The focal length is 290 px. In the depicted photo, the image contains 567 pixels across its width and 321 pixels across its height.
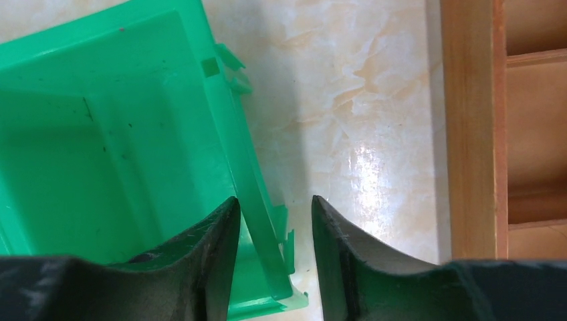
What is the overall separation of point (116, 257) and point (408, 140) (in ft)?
0.669

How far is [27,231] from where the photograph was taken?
131mm

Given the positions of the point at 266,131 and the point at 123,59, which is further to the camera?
the point at 266,131

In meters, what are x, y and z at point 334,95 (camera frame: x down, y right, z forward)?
(-0.044, 0.034, 0.191)

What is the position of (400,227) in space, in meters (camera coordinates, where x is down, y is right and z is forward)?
(0.045, 0.082, 0.203)

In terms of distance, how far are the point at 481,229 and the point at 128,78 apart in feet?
0.748

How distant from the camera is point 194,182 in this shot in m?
0.205

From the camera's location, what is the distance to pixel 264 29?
188 mm

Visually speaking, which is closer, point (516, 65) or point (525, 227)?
point (525, 227)

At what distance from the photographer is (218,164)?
0.661ft

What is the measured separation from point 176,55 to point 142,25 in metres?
0.045

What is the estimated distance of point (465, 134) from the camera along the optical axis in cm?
16.8

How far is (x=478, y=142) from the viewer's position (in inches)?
6.17

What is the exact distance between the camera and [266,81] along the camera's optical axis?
0.632 feet

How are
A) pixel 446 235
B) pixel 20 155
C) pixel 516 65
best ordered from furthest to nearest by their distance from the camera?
1. pixel 446 235
2. pixel 516 65
3. pixel 20 155

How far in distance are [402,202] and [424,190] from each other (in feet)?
0.055

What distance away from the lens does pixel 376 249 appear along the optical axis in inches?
3.27

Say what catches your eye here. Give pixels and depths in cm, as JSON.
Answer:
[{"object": "green bin", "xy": [100, 133], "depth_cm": 19.4}, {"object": "brown wooden compartmented box", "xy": [469, 127], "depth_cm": 16.4}]
